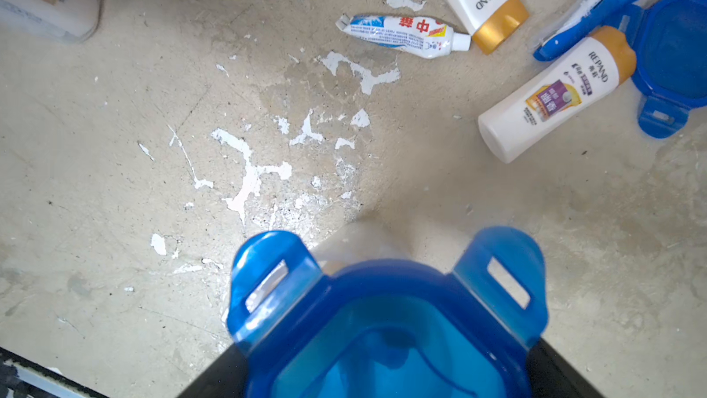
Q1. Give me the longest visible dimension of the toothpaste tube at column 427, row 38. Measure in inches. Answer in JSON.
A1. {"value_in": 4}

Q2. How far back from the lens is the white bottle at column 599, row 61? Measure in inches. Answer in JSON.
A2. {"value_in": 8}

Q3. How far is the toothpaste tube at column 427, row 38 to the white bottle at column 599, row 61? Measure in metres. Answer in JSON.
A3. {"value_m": 0.13}

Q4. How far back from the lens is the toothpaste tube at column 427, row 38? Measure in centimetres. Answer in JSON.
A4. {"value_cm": 23}

